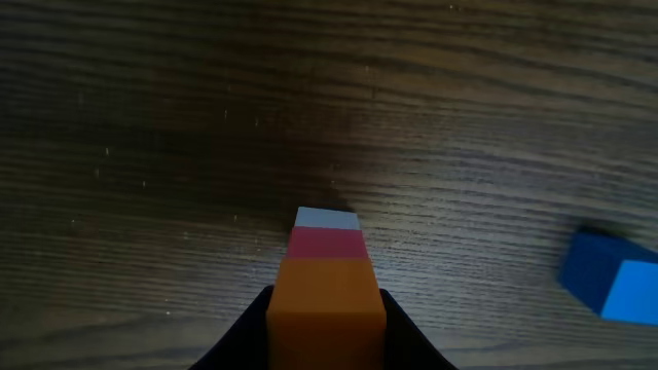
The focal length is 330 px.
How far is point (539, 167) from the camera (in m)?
0.14
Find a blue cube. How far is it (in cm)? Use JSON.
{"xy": [612, 288], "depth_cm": 12.9}
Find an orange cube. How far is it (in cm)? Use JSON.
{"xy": [326, 298], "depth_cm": 7.7}
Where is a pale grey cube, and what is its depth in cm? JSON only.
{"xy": [329, 218], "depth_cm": 13.7}
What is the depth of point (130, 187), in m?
0.15
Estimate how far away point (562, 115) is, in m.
0.14
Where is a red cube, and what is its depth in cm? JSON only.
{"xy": [328, 244], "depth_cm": 10.6}
